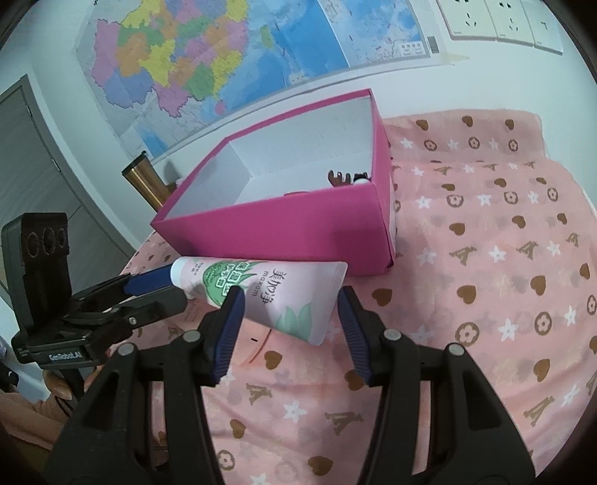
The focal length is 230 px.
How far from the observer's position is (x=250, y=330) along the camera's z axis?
21.1 cm

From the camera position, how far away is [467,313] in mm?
134

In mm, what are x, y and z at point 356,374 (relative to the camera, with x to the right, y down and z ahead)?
(51, 108, 147)

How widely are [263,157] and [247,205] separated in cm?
28.1

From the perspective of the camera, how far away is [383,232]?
0.160 m

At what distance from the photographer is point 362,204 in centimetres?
14.6

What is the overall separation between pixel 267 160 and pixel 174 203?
0.660 feet

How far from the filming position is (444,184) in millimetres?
241

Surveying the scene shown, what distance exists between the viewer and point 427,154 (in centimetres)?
29.9

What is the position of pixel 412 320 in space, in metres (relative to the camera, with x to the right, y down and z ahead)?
(0.100, 0.069, 0.157)

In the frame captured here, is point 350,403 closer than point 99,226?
Yes

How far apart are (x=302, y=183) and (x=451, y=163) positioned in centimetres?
23.9

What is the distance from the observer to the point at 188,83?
386 mm

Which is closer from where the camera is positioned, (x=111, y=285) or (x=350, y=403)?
(x=350, y=403)

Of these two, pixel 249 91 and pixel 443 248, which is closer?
pixel 443 248

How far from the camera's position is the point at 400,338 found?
7.1 cm

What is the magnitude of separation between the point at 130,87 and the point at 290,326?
71.3 cm
